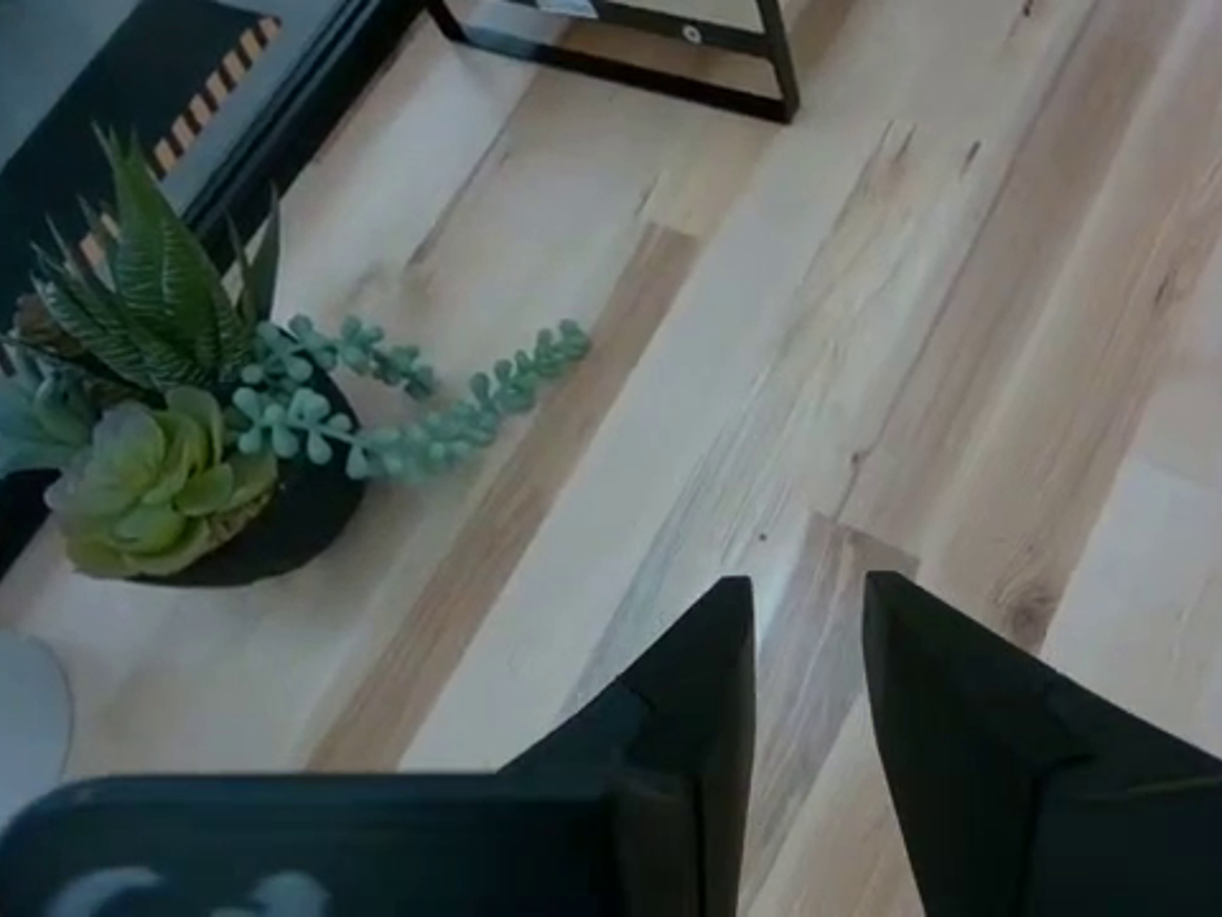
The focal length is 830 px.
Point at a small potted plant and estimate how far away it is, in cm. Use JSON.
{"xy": [169, 398], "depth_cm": 26.9}
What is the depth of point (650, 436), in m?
0.314
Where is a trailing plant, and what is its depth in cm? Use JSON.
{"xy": [151, 497], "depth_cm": 26.2}
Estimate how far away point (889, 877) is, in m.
0.242
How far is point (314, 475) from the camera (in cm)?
28.6
